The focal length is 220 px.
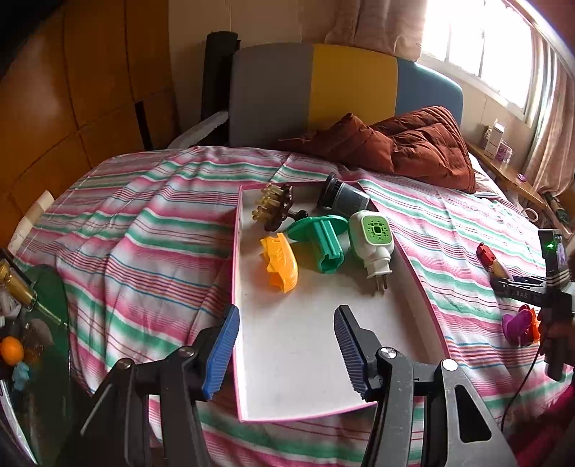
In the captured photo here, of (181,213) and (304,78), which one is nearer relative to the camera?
(181,213)

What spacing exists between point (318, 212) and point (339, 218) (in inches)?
2.56

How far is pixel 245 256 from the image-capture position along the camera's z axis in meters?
0.261

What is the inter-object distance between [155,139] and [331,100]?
0.977 meters

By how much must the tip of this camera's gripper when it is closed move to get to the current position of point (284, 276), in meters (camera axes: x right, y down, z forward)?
(-0.001, -0.010, 0.082)

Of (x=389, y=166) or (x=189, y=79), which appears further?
(x=189, y=79)

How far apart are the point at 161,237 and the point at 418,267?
36.2 cm

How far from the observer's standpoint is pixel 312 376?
171mm

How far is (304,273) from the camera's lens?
246 mm

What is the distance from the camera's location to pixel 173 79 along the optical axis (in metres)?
0.952

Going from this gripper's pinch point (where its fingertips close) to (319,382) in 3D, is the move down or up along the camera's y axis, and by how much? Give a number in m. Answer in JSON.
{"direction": "down", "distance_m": 0.081}

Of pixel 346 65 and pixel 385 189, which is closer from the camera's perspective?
pixel 385 189

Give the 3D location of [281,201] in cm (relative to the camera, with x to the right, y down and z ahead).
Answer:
(-0.5, -5.8, 25.4)

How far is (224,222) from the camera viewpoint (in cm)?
31.1

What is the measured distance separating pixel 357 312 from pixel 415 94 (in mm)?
1015

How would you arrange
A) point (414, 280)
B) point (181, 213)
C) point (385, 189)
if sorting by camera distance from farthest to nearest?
1. point (385, 189)
2. point (181, 213)
3. point (414, 280)

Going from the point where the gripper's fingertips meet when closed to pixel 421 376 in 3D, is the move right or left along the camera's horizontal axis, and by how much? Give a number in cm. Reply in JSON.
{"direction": "right", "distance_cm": 5.0}

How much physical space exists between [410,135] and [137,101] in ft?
4.073

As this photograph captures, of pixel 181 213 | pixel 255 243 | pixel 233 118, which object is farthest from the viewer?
pixel 233 118

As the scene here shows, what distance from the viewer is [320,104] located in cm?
79.9

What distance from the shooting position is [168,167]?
42.8 centimetres

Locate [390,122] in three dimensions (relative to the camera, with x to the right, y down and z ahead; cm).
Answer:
(34.9, -42.7, 58.6)

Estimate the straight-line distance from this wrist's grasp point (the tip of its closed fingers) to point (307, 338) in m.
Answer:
0.084

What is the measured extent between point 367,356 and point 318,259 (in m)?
0.168

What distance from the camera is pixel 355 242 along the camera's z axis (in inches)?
9.37

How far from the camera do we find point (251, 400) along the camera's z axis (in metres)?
0.155

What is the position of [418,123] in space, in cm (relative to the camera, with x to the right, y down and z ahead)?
(42.0, -40.3, 51.9)
